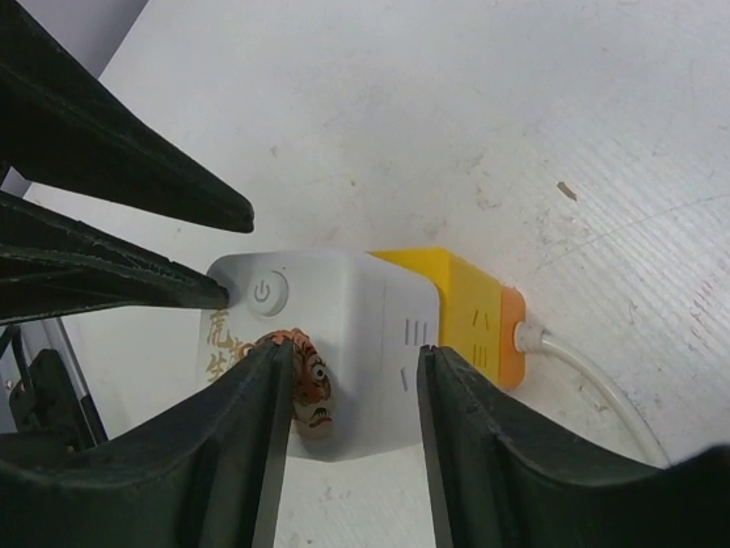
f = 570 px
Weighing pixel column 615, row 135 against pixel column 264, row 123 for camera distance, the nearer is pixel column 615, row 135.
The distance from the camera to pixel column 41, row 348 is 49 centimeters.
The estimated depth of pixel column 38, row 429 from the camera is 43 centimeters.
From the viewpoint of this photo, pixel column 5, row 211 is 12 centimeters away.
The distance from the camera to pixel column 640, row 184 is 25 centimeters.
